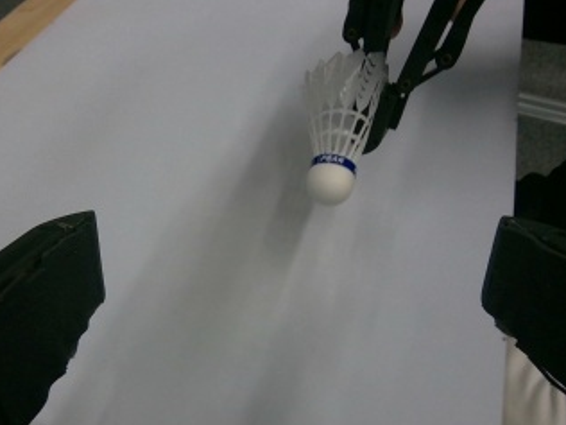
quick q: the surface at 382,316 under 110 millimeters from the cam?
no
Find the white shuttlecock. Give the pixel, then the depth in mm.
337,124, 217 millimeters
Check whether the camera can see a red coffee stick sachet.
no
In terms of distance from the camera, does the surface at 412,346 exceed the surface at 181,49?
no
